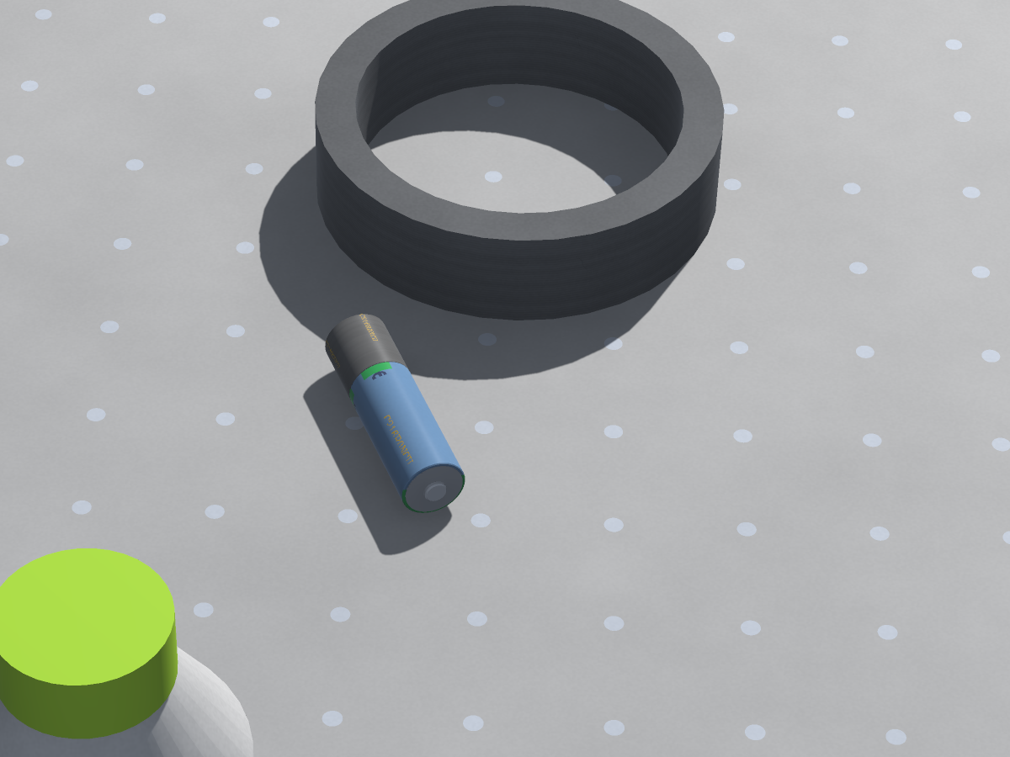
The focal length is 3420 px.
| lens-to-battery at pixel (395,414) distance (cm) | 73.1 |
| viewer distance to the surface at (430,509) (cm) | 72.8 |
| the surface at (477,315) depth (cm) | 77.4 |
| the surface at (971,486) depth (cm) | 73.9 |
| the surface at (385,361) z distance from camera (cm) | 74.2 |
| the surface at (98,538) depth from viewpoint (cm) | 72.1 |
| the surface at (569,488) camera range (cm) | 73.6 |
